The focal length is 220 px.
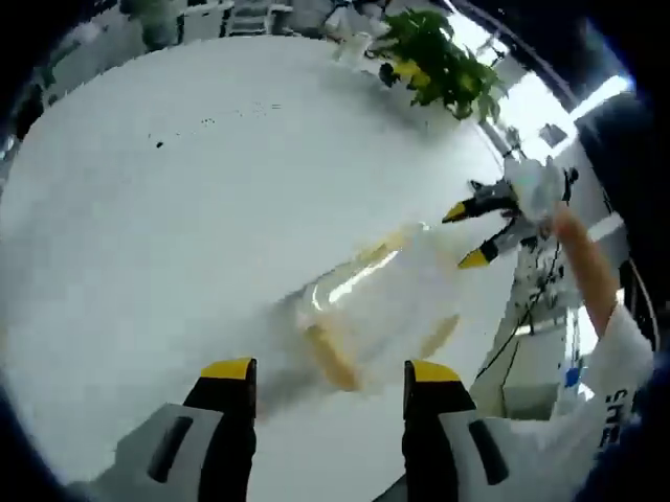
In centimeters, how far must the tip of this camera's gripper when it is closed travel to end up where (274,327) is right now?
9.9

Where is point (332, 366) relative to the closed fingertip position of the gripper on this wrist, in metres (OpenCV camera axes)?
(0.004, 0.062, 0.088)

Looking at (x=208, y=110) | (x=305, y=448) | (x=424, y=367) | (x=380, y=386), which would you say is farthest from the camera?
(x=208, y=110)

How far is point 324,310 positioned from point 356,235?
10.7cm

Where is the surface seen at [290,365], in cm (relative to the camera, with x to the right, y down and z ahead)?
(-4.0, 10.6, 20.0)

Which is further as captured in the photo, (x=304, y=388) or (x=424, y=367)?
(x=304, y=388)

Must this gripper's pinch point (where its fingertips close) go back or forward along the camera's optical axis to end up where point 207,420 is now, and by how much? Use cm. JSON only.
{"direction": "back", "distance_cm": 7.6}

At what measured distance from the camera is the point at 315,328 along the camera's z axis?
0.709 feet

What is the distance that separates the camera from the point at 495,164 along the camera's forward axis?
87.1 cm

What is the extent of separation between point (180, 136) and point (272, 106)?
17.3 cm

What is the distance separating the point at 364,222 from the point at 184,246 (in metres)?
0.23

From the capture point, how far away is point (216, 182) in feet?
0.75

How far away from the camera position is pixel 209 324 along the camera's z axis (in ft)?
0.59

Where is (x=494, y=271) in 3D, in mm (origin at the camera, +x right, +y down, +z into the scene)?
(409, 31, 444)

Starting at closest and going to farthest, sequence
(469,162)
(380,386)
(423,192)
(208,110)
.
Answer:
(380,386)
(208,110)
(423,192)
(469,162)

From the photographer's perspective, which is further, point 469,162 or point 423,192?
point 469,162

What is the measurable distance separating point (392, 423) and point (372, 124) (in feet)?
1.76

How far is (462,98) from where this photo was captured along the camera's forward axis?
1.163 ft

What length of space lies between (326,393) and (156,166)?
0.34m

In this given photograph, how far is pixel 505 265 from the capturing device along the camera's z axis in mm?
491

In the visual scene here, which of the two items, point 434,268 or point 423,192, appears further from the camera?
point 423,192

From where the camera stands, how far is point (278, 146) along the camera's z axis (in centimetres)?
28.6

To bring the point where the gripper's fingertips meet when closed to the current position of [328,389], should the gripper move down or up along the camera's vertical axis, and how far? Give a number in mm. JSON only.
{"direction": "down", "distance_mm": 88}

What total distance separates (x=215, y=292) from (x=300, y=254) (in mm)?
102

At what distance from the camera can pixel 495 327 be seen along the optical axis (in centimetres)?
38.1

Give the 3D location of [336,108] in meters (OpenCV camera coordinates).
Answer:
(0.011, -0.316, 0.386)

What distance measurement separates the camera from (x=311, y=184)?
0.28m
